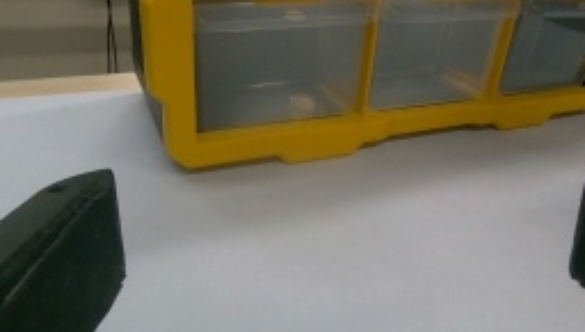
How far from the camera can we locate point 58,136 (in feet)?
1.14

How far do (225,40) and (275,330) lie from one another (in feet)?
0.55

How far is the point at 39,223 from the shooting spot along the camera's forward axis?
0.240ft

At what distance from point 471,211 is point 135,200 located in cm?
20.0

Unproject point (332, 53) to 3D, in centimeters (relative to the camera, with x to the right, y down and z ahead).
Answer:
(2.6, -7.3, 32.4)

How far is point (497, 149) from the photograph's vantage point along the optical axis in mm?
375

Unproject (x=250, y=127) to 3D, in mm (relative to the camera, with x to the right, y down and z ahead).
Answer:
(-27, -25, 322)

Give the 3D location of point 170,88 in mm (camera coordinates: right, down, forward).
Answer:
(-68, -43, 276)

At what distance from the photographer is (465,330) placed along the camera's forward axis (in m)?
0.22

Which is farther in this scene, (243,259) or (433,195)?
(433,195)

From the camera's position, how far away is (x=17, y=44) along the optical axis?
1.40 m

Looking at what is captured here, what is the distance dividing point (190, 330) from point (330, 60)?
192 mm

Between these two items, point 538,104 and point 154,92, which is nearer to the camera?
point 154,92

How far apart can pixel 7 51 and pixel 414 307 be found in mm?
1505

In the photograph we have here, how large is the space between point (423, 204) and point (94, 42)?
140.9 cm

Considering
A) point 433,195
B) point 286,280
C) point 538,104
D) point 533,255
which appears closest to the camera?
point 286,280

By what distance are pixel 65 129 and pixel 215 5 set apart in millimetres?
161

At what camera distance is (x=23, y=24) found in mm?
1381

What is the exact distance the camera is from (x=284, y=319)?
0.22 metres

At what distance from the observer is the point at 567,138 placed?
0.40 metres

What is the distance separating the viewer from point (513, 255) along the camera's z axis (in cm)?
26.8

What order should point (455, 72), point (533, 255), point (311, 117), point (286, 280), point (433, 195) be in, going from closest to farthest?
point (286, 280)
point (533, 255)
point (433, 195)
point (311, 117)
point (455, 72)

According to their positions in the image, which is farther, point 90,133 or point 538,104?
point 538,104
